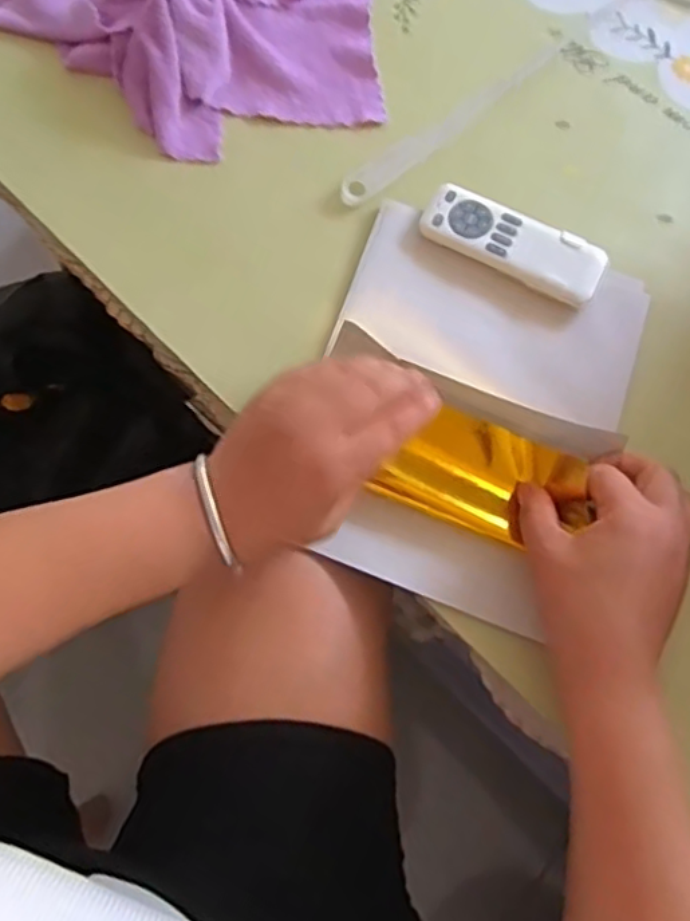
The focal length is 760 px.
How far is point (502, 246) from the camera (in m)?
0.51
